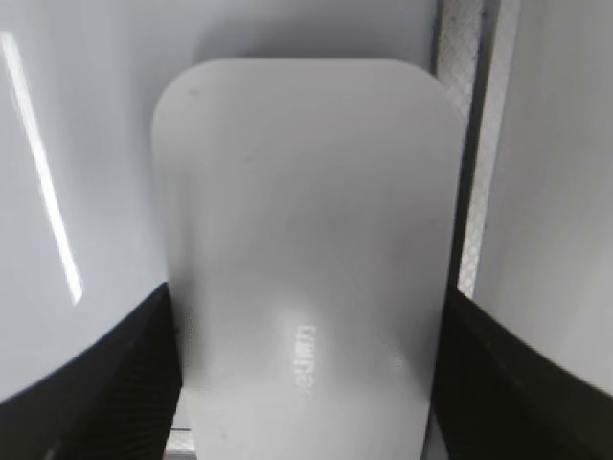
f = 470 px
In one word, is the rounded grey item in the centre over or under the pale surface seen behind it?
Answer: Over
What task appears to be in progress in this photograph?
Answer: Grasping or handling an object
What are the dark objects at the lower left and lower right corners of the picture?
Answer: They appear to be the black fingers of a gripper.
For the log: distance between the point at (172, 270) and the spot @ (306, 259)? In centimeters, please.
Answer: 3.0 centimetres
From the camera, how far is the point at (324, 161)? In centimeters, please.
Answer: 9.6 centimetres
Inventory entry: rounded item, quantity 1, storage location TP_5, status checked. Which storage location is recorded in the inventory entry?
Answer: TP_5
